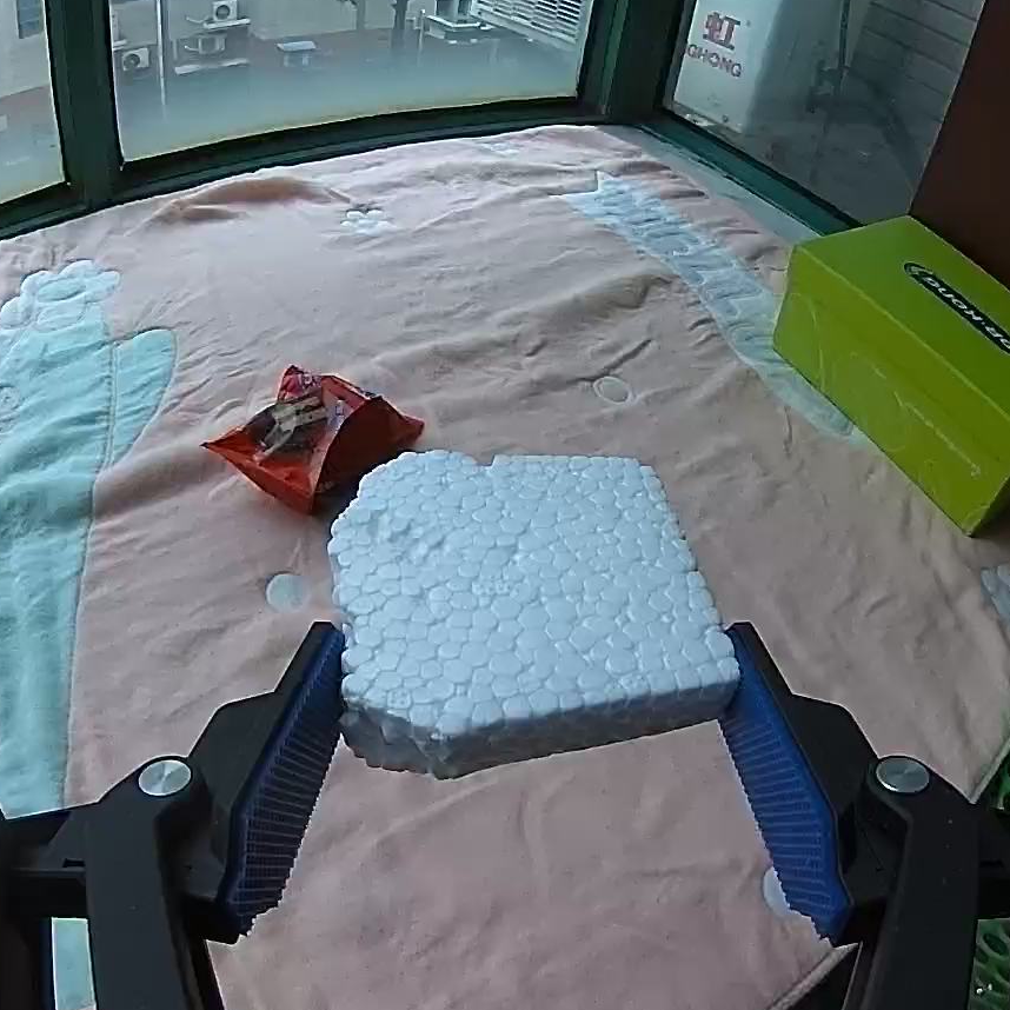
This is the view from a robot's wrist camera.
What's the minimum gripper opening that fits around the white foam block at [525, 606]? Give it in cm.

It's about 5.8 centimeters across.

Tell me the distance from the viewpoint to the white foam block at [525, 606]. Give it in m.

Approximately 0.109 meters.

